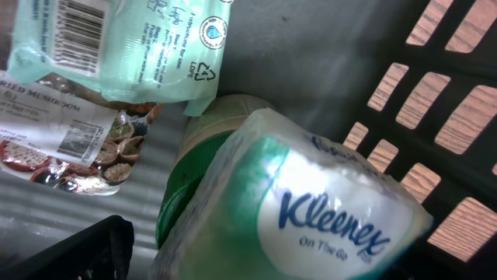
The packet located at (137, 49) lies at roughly 3.9 inches from the camera.
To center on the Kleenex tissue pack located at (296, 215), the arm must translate right.
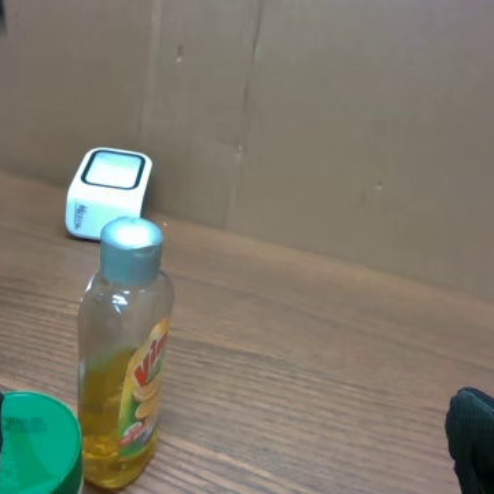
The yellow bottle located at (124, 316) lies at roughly 8.7 inches from the camera.
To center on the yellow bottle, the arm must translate left.
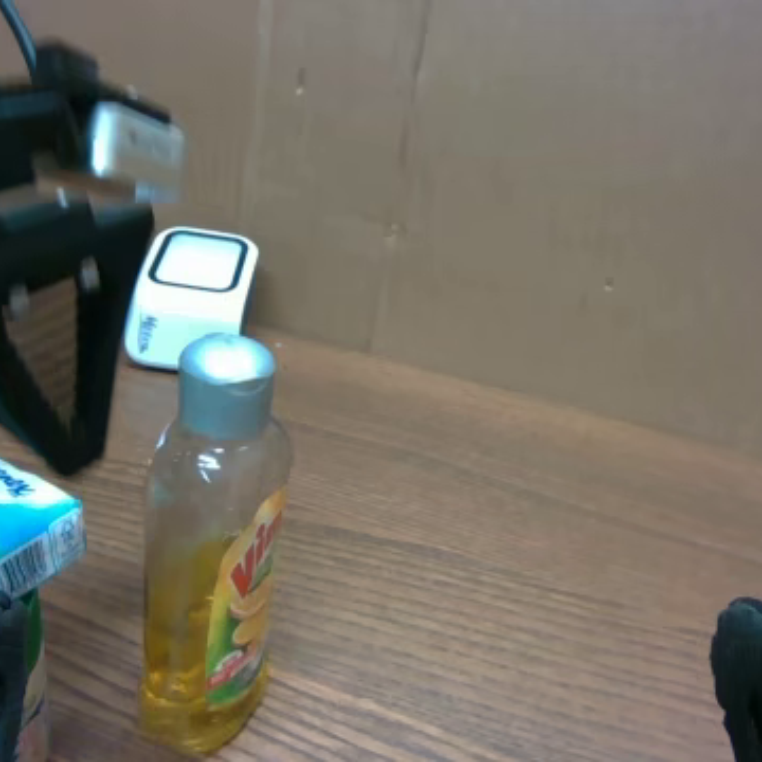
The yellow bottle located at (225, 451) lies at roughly 8.8 inches from the camera.
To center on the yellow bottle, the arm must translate left.
